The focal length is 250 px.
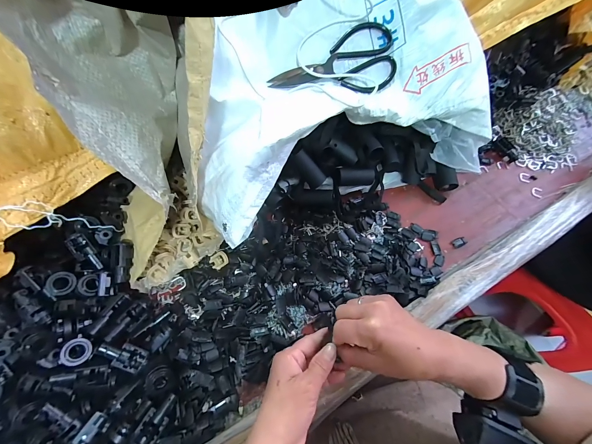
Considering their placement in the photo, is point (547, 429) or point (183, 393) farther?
point (183, 393)

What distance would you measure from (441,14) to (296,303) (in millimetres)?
469

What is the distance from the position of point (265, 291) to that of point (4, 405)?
0.294 meters

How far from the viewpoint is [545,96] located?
0.526 meters

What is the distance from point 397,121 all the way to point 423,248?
20.7 cm

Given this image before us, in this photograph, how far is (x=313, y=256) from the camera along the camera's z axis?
1.222 ft

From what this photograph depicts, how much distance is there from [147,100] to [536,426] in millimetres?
560

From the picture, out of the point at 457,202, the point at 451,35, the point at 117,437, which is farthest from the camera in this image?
the point at 457,202

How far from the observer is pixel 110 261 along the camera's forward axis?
0.347 meters

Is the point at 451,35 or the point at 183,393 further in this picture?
the point at 451,35

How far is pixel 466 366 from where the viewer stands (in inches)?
9.00

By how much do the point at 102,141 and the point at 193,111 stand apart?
0.102 m

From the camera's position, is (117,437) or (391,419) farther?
(391,419)

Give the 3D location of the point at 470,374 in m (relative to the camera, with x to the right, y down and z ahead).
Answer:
(0.155, 0.134, 0.225)

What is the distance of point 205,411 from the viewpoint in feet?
1.004

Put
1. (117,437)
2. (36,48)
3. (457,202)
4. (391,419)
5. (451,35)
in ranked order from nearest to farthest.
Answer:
(36,48), (117,437), (391,419), (451,35), (457,202)

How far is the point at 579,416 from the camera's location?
23.2cm

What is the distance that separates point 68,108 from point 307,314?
0.355 meters

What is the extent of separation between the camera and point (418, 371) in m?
0.227

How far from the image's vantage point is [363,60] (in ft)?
1.367

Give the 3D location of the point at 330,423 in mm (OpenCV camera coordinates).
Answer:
(48, 278, 352)

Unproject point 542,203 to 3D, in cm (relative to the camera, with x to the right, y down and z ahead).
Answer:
(43.8, -3.2, 45.2)

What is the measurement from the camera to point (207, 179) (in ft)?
1.148
